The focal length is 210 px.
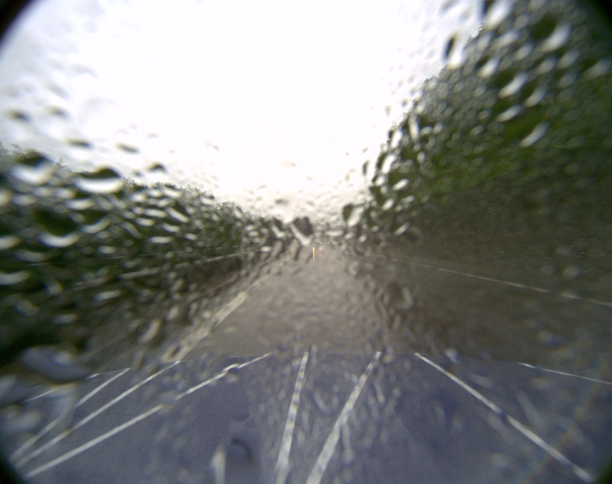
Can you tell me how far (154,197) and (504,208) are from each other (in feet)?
105

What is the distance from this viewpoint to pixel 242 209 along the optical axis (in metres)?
70.0

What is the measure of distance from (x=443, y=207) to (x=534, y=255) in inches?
266

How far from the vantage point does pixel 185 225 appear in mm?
23857

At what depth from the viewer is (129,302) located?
4192 mm

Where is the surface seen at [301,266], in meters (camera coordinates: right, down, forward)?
(-0.33, 1.40, 13.34)

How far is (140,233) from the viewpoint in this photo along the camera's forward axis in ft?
52.9

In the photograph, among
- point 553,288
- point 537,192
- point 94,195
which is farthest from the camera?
point 94,195

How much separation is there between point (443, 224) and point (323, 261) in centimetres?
824

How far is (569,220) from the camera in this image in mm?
6501

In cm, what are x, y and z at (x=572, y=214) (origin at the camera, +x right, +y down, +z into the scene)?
(805, -89, 652)

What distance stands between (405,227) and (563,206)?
11.6 meters

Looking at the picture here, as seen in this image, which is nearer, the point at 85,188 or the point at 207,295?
the point at 207,295

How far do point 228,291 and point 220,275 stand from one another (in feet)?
4.70

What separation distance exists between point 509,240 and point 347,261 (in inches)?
285

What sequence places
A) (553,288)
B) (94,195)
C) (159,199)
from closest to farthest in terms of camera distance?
(553,288) < (94,195) < (159,199)

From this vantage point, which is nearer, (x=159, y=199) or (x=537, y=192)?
(x=537, y=192)

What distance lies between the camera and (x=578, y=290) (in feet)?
19.1

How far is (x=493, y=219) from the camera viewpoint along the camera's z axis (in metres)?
9.42

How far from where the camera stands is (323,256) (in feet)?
67.0

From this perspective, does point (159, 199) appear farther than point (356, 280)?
Yes

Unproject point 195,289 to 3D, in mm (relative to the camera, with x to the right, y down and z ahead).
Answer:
(-3388, 1366, 6523)

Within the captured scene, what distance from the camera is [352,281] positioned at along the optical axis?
855 centimetres
